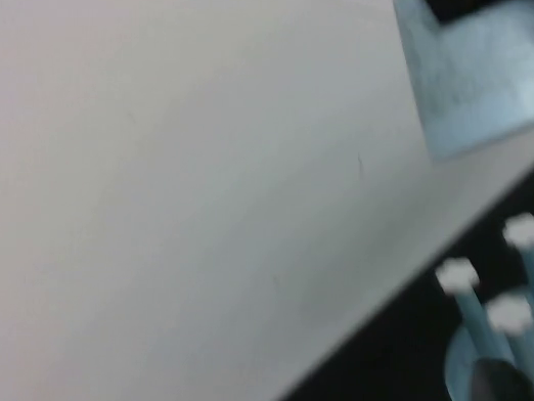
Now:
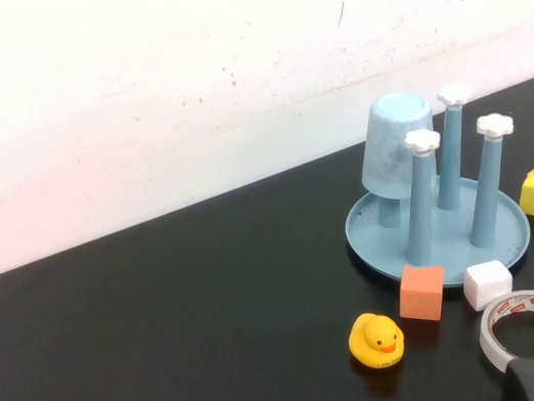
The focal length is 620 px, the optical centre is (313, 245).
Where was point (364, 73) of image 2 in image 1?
[405, 209]
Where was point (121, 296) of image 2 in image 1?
out of view
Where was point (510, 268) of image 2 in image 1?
out of view
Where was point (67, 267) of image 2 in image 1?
out of view
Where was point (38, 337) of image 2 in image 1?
out of view
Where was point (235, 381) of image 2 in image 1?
out of view
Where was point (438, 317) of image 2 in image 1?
out of view
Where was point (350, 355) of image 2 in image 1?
out of view
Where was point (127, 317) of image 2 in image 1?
out of view
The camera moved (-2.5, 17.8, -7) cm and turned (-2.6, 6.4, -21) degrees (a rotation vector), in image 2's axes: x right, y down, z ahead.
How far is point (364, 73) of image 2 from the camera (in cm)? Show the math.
In image 1: (405, 209)
Lens distortion: small
With the camera's turn undone = (405, 209) rotated by (2.6, -6.4, 21) degrees = (349, 204)
Disparity in y = 204 - 73 = 131 px
Pixels from centre = 204 - 245 = -41 px
Depth = (focal length * move down - pixels from centre * move ahead) / disparity = (620 * 17.8 - (-41) * (-7)) / 131 = (11036 - 287) / 131 = 10749 / 131 = 82.1 cm
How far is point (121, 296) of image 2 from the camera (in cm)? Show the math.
In image 1: out of view, so can't triangulate
Depth ~ 63.4 cm
